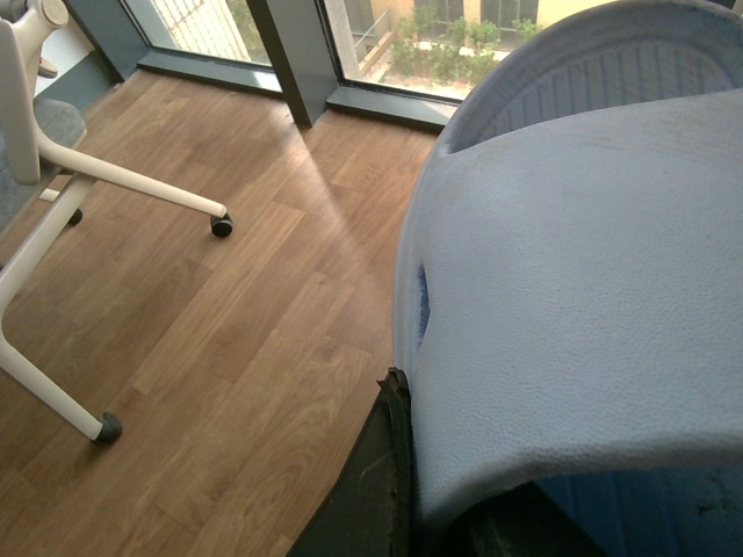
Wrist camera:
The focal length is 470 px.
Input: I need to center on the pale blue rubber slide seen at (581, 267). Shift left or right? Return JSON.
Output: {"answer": "right"}
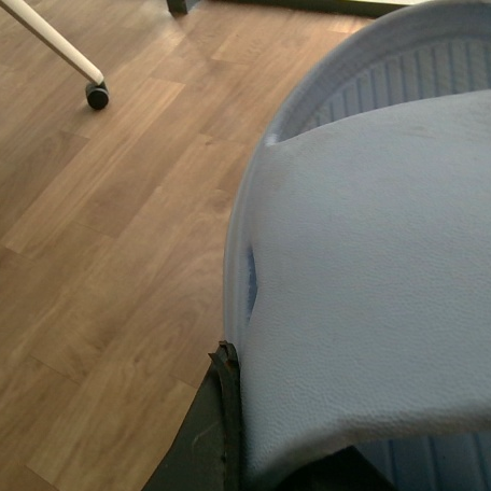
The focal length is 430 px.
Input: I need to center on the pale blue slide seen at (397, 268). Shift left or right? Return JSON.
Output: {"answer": "right"}
